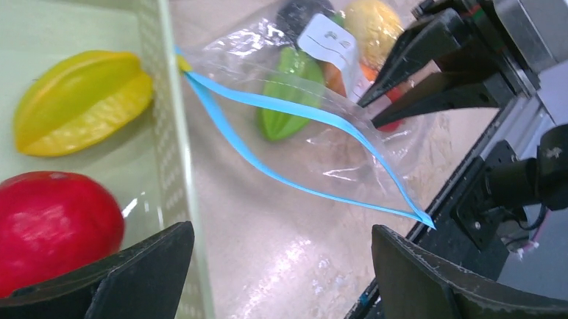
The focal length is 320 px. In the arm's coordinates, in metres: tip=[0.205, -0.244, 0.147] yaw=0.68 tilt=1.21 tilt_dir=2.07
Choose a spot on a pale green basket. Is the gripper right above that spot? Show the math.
Pale green basket: pixel (36, 31)
Where the gripper would land: (214, 254)
Offset right in the image ≈ -0.155 m
Offset up in the image ≈ 0.157 m
Image right, in the arm's axes = (cos(yaw), sin(yaw)) = (cos(0.68), sin(0.68)) = (0.778, 0.629)
Image up, in the arm's axes = (-sin(yaw), cos(yaw)) = (-0.629, 0.778)
Move = offset right · image right + offset up · image up = -0.155 · (0.778, 0.629) + 0.157 · (-0.629, 0.778) = (-0.219, 0.025) m
New position = tip + move = (0.205, -0.244) + (-0.219, 0.025) = (-0.014, -0.219) m
Length of the move = √((-0.219)² + 0.025²) = 0.220 m
Lined up (within 0.02 m)? 0.220 ≥ 0.02, so no
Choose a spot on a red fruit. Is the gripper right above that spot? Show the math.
Red fruit: pixel (51, 214)
Where the gripper would land: (214, 254)
Offset right in the image ≈ -0.101 m
Offset up in the image ≈ 0.007 m
Image right, in the arm's axes = (cos(yaw), sin(yaw)) = (cos(0.68), sin(0.68)) = (0.778, 0.629)
Image up, in the arm's axes = (-sin(yaw), cos(yaw)) = (-0.629, 0.778)
Move = offset right · image right + offset up · image up = -0.101 · (0.778, 0.629) + 0.007 · (-0.629, 0.778) = (-0.083, -0.058) m
New position = tip + move = (0.205, -0.244) + (-0.083, -0.058) = (0.122, -0.302) m
Length of the move = √((-0.083)² + (-0.058)²) = 0.101 m
Lined up (within 0.02 m)? 0.101 ≥ 0.02, so no
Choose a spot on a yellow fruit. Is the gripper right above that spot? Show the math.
Yellow fruit: pixel (90, 95)
Where the gripper would land: (214, 254)
Offset right in the image ≈ -0.102 m
Offset up in the image ≈ 0.090 m
Image right, in the arm's axes = (cos(yaw), sin(yaw)) = (cos(0.68), sin(0.68)) = (0.778, 0.629)
Image up, in the arm's axes = (-sin(yaw), cos(yaw)) = (-0.629, 0.778)
Move = offset right · image right + offset up · image up = -0.102 · (0.778, 0.629) + 0.090 · (-0.629, 0.778) = (-0.136, 0.006) m
New position = tip + move = (0.205, -0.244) + (-0.136, 0.006) = (0.069, -0.238) m
Length of the move = √((-0.136)² + 0.006²) = 0.136 m
Lined up (within 0.02 m)? 0.136 ≥ 0.02, so no
